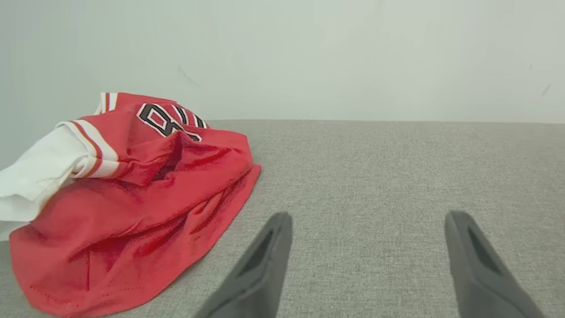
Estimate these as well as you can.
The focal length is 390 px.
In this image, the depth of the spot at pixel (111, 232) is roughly 25.7 centimetres.
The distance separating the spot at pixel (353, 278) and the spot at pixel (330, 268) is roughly 1.8 centimetres.
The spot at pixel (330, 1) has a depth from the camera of 58.8 centimetres.
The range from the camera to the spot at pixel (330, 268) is 23.5 centimetres.
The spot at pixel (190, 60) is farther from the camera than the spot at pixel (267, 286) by 58.7 centimetres.
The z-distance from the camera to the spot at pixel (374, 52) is 59.8 centimetres.
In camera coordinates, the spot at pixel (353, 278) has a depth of 22.4 centimetres.
